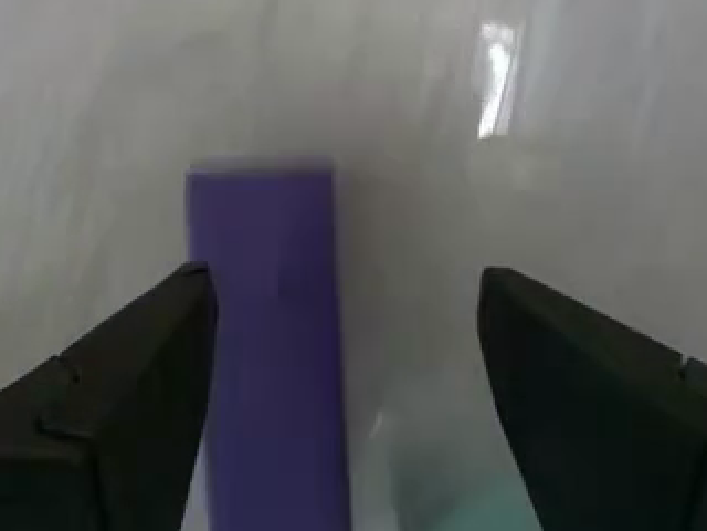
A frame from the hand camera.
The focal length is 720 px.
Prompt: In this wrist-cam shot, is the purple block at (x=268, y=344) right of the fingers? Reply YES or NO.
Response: NO

